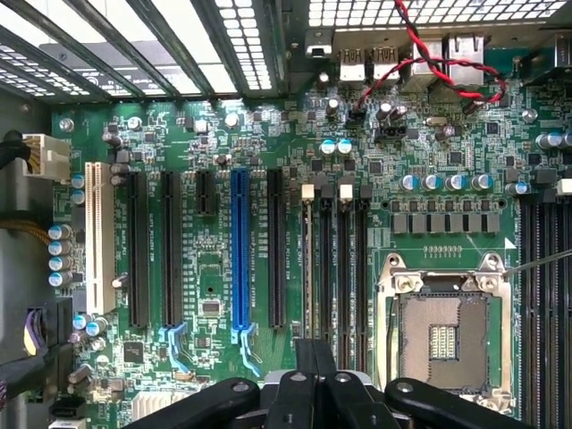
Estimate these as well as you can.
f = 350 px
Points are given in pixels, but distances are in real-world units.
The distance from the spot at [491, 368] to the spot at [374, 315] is 0.073 meters.
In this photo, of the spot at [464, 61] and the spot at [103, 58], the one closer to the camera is the spot at [464, 61].
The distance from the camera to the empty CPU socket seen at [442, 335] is 0.201 meters.
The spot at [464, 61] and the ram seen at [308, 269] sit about 0.116 meters from each other.
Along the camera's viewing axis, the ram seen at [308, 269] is 0.185 meters out.
